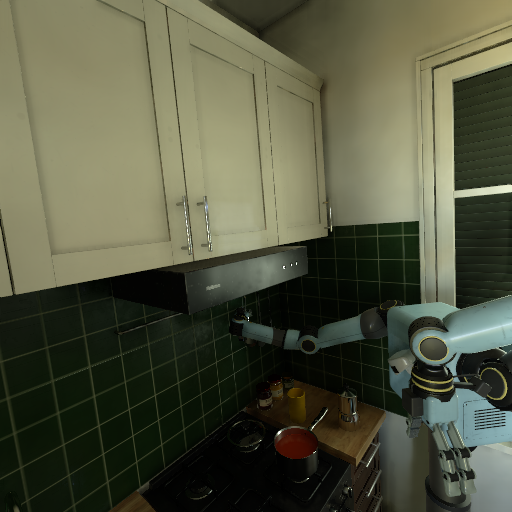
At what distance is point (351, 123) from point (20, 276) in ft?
4.602

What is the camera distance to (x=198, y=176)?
3.000 feet

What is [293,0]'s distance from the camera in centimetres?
145.2

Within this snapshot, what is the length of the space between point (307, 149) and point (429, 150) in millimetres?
510

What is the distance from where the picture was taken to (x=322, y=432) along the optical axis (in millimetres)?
1372

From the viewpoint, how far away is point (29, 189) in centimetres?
59.7

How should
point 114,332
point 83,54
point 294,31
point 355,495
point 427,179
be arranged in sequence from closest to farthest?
point 83,54 → point 114,332 → point 427,179 → point 355,495 → point 294,31

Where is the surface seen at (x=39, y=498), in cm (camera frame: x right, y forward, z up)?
(-67.0, 91.3, -75.0)

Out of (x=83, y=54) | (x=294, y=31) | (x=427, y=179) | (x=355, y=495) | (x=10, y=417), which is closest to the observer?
(x=83, y=54)

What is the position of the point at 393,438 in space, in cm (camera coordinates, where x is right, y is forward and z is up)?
(69.2, 148.4, -91.8)

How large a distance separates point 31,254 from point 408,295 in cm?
137.8

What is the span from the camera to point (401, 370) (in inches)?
34.39

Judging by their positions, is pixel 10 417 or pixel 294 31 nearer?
pixel 10 417

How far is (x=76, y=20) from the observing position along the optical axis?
2.182ft

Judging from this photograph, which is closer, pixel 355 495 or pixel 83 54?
pixel 83 54

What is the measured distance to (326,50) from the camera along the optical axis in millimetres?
1433

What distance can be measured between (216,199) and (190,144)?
18.6 centimetres

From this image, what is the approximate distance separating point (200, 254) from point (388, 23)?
4.142ft

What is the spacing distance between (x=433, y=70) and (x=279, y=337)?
1251 millimetres

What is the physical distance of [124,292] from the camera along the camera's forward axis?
39.67 inches

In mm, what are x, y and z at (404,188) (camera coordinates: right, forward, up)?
(651, 1293, 296)

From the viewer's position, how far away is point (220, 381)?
4.830 feet

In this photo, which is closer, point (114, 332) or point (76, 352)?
point (76, 352)
